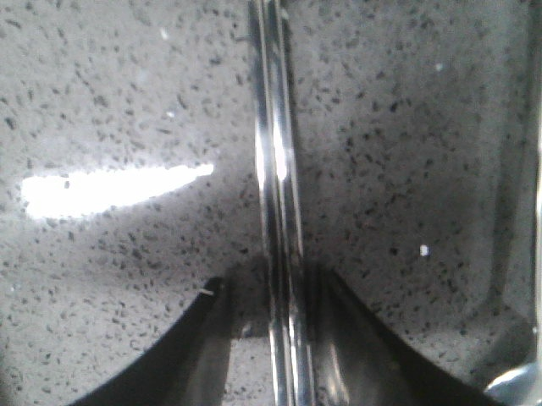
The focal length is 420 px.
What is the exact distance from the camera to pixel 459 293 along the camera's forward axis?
0.416ft

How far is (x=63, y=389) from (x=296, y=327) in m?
0.076

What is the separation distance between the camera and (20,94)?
108mm

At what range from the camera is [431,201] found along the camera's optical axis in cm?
11.9

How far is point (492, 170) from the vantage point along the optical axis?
0.383ft

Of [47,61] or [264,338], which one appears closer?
[47,61]

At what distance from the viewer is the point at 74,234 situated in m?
0.119

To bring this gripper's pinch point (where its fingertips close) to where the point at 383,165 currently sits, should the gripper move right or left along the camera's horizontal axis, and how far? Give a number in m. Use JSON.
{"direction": "right", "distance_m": 0.029}

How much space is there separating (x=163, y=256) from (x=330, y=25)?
78 mm

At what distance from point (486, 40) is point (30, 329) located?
0.497ft

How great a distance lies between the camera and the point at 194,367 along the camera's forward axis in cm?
7.3

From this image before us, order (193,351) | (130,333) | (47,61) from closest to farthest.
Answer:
(193,351) → (47,61) → (130,333)

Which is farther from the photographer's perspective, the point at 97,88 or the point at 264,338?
the point at 264,338

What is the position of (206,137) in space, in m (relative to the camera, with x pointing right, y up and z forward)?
(-0.017, 0.015, 0.112)

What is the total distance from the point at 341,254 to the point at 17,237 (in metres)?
0.092

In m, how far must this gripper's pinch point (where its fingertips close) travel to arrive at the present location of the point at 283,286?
0.009

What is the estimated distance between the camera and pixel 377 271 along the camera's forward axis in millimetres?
124

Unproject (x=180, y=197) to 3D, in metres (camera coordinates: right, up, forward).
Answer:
(-0.025, -0.001, 0.117)

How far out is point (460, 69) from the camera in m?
0.109

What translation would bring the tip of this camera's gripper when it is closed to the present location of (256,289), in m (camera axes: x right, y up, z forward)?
(-0.007, 0.003, 0.008)

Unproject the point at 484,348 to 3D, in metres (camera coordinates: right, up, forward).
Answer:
(0.068, -0.049, 0.132)

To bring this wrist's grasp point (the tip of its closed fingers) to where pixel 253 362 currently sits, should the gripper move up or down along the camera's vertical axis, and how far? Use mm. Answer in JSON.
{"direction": "down", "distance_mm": 21}

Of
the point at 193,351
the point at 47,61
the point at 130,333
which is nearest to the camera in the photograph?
the point at 193,351

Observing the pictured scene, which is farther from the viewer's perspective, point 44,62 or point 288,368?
point 288,368

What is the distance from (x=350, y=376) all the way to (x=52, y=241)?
3.47 inches

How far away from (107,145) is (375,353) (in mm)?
83

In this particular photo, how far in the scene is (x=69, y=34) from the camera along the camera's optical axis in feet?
0.343
